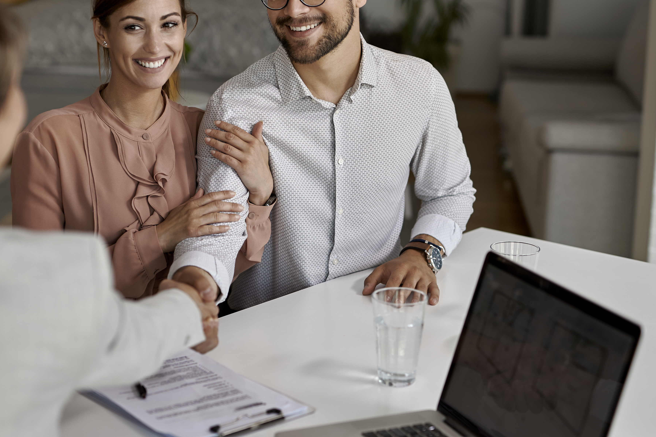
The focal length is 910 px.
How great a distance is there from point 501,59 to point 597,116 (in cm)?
182

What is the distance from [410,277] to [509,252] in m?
0.18

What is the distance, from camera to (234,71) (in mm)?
5138

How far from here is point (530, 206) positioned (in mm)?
3949

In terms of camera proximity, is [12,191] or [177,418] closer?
[177,418]

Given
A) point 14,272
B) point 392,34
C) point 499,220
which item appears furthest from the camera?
point 392,34

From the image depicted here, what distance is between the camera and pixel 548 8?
6161mm

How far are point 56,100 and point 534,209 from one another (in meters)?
2.81

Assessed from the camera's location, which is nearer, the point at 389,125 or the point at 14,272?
the point at 14,272

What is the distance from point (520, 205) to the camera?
448 cm

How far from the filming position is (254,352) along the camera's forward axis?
1.34 m

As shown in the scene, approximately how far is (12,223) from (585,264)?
1138 millimetres

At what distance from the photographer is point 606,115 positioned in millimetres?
3829

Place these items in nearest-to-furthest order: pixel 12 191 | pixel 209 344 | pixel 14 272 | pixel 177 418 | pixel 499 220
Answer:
pixel 14 272 < pixel 177 418 < pixel 209 344 < pixel 12 191 < pixel 499 220

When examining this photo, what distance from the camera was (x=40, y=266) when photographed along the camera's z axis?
0.73m

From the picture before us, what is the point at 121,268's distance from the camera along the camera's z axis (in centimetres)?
165

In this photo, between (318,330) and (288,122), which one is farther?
(288,122)

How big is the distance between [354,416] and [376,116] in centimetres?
85

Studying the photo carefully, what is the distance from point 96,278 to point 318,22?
3.68 feet

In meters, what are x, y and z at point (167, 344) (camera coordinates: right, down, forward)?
(-0.16, 0.13, 0.92)

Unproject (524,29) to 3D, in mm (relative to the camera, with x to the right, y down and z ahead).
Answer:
(1350, -1299, 6213)

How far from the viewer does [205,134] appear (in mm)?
1757

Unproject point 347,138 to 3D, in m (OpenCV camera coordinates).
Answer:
(0.04, -0.16, 1.86)
